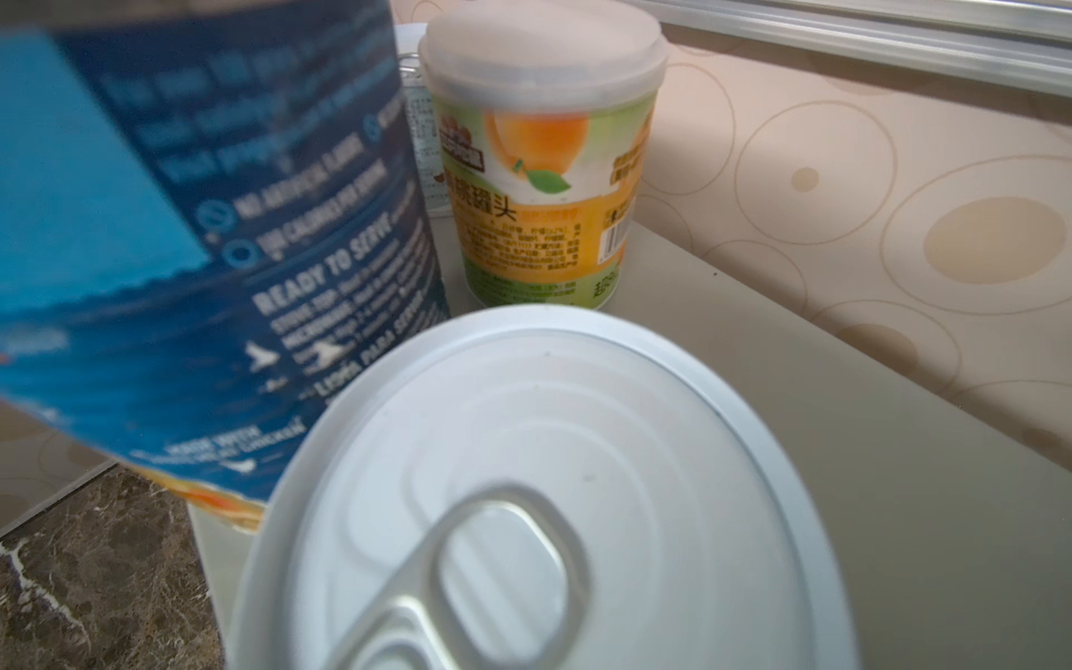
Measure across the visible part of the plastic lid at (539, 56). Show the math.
Real size ≈ 6.9 cm
Endpoints: (420, 56), (668, 56)
Size in pixels = 668 - 420 = 248 px
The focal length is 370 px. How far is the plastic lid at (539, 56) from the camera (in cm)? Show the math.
Depth = focal length × real size / size in pixels = 370 × 6.9 / 248 = 10.3 cm
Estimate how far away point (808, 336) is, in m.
0.150
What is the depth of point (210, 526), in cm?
10.8
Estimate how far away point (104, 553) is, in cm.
41.7
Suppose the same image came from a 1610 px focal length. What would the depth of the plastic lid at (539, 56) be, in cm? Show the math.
Depth = focal length × real size / size in pixels = 1610 × 6.9 / 248 = 44.8 cm
